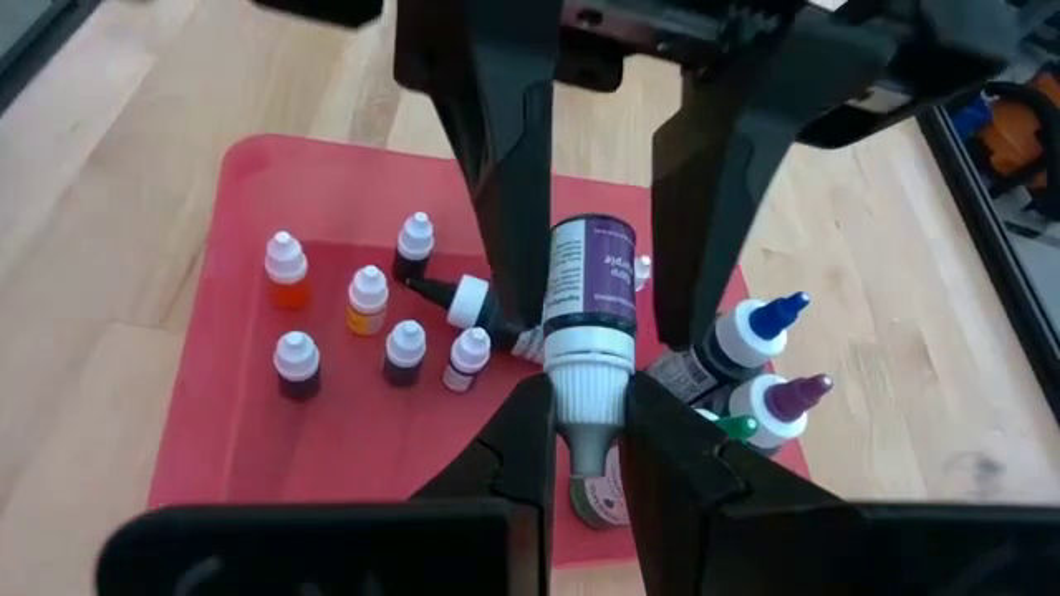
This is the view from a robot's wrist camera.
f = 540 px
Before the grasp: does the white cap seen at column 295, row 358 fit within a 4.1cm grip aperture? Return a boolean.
True
